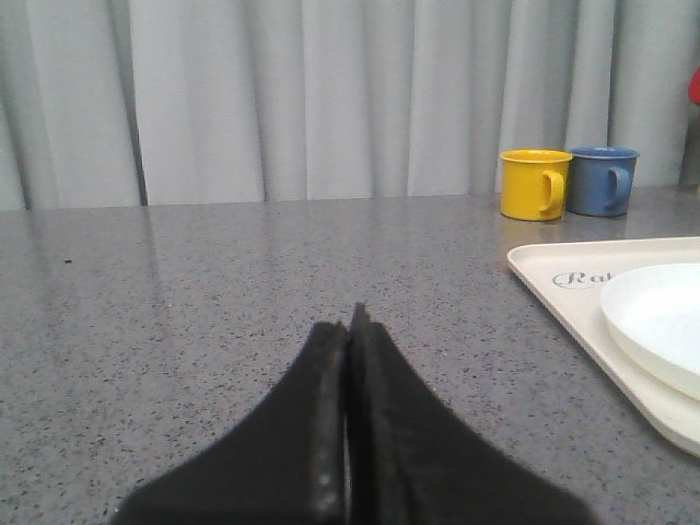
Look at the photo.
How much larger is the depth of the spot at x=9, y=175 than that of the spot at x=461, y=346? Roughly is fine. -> 36 cm
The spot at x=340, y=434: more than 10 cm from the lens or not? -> No
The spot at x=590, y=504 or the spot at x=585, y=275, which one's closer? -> The spot at x=590, y=504
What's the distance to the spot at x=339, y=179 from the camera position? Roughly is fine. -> 71 cm
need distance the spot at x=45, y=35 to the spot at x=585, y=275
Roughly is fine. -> 64 cm
